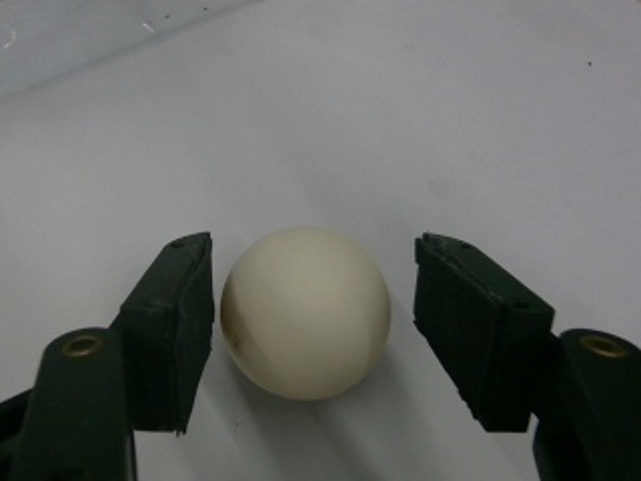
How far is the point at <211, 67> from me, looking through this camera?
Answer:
15.6cm
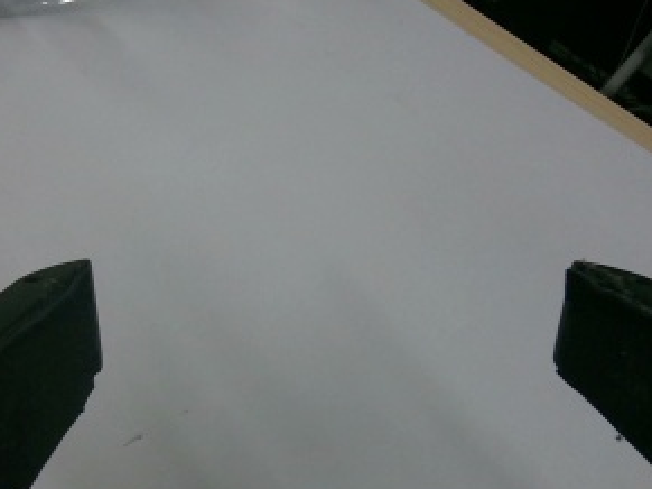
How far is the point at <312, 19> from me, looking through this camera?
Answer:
35.9cm
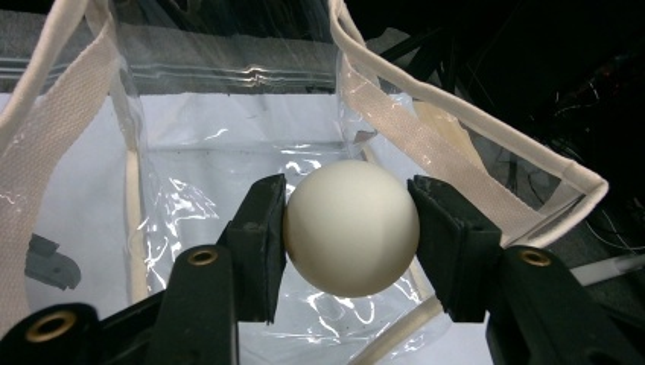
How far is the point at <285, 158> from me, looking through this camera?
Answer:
35.0cm
